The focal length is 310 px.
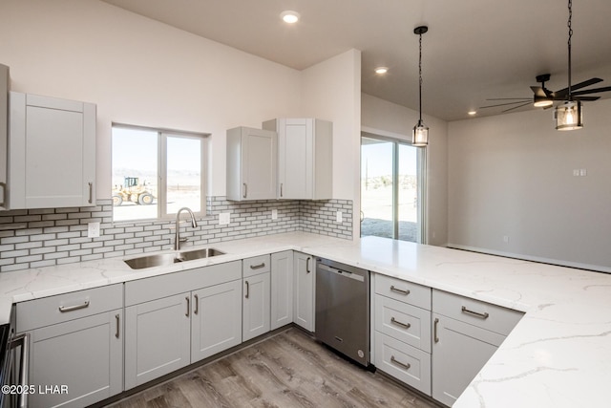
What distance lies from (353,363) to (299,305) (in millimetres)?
737

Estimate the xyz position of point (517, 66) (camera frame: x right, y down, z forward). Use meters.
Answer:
(2.62, -1.70, 3.79)

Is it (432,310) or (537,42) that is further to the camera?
(537,42)

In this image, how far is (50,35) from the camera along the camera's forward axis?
2.23 meters

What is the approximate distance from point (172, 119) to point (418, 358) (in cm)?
282

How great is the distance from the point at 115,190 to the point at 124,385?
1501mm

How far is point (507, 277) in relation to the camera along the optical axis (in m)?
2.01

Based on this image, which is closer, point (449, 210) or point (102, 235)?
point (102, 235)

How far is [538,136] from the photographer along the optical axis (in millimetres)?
5793

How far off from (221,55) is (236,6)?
0.74m

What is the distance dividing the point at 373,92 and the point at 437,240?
375 cm

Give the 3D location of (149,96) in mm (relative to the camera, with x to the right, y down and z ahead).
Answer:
(-1373, -941, 2699)

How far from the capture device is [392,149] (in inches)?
220

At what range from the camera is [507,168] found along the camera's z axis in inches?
245

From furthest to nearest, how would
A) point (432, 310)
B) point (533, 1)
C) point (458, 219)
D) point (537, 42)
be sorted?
point (458, 219), point (537, 42), point (533, 1), point (432, 310)

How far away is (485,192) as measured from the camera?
655 cm

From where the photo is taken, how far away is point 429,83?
4.42m

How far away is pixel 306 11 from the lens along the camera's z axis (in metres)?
2.60

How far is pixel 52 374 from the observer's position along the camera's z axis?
180 cm

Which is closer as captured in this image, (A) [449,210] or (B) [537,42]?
(B) [537,42]

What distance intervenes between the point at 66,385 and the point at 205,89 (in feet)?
8.49

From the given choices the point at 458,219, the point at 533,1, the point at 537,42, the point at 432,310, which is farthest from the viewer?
the point at 458,219

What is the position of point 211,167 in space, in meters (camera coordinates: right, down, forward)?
(-0.97, -0.37, 3.16)
